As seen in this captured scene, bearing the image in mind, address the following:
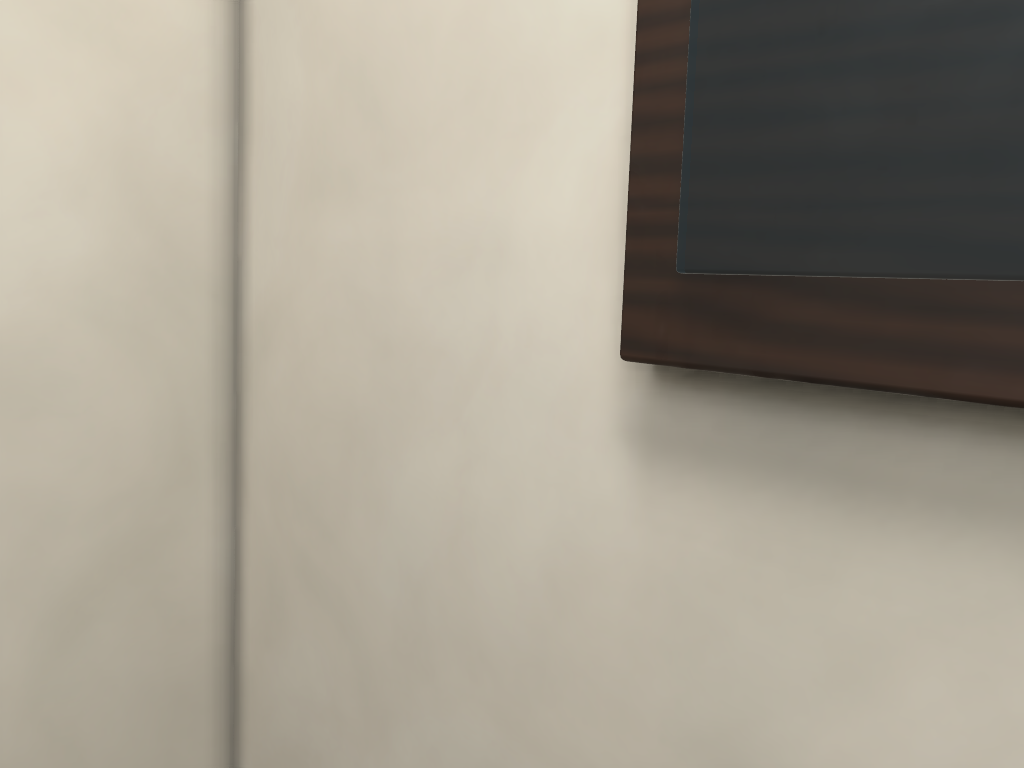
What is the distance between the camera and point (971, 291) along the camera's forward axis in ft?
1.518

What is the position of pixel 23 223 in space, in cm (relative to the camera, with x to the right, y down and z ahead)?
(-53.0, -17.4, 103.3)

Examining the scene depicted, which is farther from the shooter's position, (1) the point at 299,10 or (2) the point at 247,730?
(2) the point at 247,730

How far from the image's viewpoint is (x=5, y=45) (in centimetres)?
100.4

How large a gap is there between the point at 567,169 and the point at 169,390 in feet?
2.131

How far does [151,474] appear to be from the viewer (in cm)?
115.2

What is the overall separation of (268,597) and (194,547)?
0.397ft

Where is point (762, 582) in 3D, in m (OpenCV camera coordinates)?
(0.159, 0.126, 0.605)

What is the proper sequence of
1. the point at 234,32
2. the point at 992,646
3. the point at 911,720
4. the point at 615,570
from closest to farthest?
the point at 992,646 < the point at 911,720 < the point at 615,570 < the point at 234,32

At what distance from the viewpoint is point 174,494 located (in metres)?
1.172

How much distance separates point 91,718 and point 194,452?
33.5 centimetres

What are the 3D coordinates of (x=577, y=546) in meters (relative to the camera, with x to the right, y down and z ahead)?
(0.051, 0.126, 0.735)

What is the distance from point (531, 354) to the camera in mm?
768

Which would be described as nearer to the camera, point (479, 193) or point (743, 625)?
point (743, 625)

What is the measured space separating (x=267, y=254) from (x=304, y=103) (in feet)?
0.611

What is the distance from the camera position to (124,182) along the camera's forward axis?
1.096m

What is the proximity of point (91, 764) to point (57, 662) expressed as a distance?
14.1 centimetres

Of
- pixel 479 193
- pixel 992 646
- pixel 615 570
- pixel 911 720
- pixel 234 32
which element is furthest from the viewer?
pixel 234 32

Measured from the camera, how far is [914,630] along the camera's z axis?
528mm

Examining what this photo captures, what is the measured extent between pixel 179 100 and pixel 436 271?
0.478m

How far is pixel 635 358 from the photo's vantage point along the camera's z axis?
0.635 meters

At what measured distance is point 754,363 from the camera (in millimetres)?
561

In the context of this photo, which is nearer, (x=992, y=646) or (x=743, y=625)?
(x=992, y=646)
